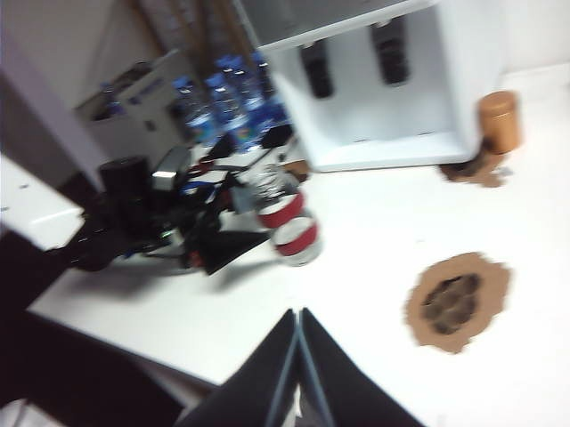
Compute the depth difference, pixel [507, 68] minus pixel [135, 349].

The distance from the camera to pixel [507, 68] exceeds that to pixel [135, 349] by 105 mm.

Estimate the true distance between pixel [141, 176] and pixel [251, 314].

From pixel [141, 176] to pixel [251, 314] it is 215 mm.

how far away is pixel [215, 359] from the camera in this shot

Relative to the camera, pixel [215, 359] sits at a depth of 469 mm.

What's the depth to pixel [251, 314]?

Along the camera's viewing axis, pixel [251, 314] is 496 mm out.

How far from pixel [140, 116] is pixel [215, 359]?

Pixel [215, 359] and pixel [140, 116] sit about 1870 mm from each other.

Pixel [141, 176] — depth?

The distance between the lens and pixel [141, 176] is 492 mm.

Depth to pixel [140, 116], please.

The distance from the camera to pixel [140, 116] is 2081 mm.

